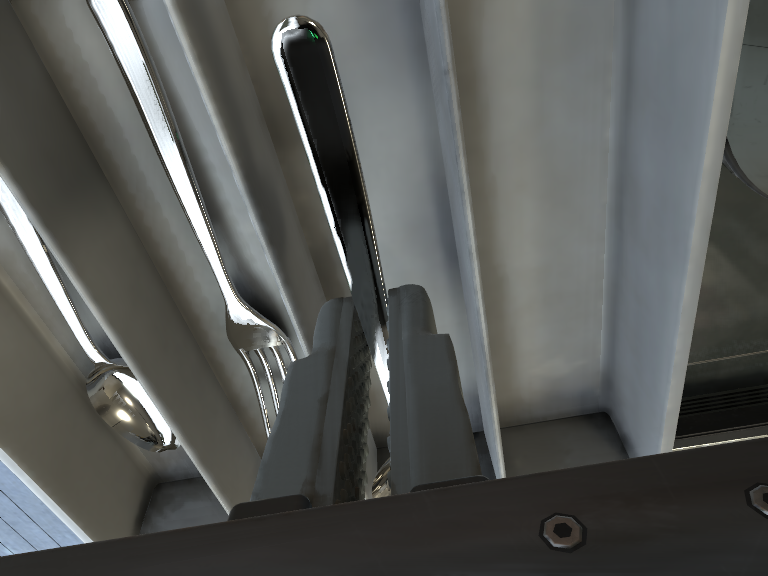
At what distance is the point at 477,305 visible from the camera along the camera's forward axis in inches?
7.16

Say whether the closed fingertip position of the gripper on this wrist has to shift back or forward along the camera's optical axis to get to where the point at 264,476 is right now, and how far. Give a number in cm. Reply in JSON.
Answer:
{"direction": "back", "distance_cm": 6.2}

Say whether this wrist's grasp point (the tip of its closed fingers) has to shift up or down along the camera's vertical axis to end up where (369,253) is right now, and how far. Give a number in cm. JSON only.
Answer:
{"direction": "up", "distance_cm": 1.8}

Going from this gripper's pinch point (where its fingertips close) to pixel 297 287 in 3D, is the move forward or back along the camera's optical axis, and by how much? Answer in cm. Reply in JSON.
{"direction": "forward", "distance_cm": 3.6}

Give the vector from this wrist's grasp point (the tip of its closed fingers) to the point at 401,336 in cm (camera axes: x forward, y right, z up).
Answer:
(-3.0, 0.5, -0.2)

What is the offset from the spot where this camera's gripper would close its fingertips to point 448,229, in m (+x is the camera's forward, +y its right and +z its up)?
(0.061, 0.027, 0.033)

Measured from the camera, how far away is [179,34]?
0.129 meters

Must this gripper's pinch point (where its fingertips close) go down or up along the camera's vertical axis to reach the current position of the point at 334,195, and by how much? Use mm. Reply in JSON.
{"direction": "up", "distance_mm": 32}

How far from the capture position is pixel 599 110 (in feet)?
0.617

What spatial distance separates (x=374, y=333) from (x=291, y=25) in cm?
7.7

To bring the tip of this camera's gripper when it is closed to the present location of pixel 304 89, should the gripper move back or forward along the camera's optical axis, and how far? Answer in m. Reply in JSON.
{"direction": "back", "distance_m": 0.036}

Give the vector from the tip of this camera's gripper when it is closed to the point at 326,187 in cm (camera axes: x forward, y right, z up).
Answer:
(-2.4, -1.2, 3.4)

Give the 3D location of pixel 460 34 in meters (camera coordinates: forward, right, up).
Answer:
(0.172, 0.025, 0.082)

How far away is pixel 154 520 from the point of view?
0.282m

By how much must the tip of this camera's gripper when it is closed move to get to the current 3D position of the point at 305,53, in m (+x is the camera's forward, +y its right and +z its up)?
(-0.040, -0.015, 0.059)

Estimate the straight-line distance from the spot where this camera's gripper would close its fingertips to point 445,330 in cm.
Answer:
9.7

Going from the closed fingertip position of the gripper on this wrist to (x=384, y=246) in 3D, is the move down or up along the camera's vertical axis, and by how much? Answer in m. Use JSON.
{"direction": "up", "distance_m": 0.026}

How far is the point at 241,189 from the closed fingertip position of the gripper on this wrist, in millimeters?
55
